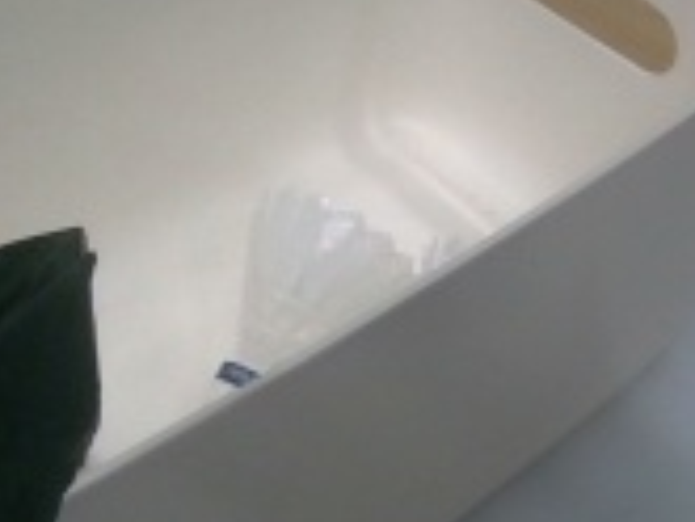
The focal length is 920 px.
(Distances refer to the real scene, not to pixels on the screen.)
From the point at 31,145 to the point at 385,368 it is 18.8 centimetres.
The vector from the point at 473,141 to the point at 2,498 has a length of 31.1 centimetres.
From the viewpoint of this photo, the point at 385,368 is 17.5 centimetres away.
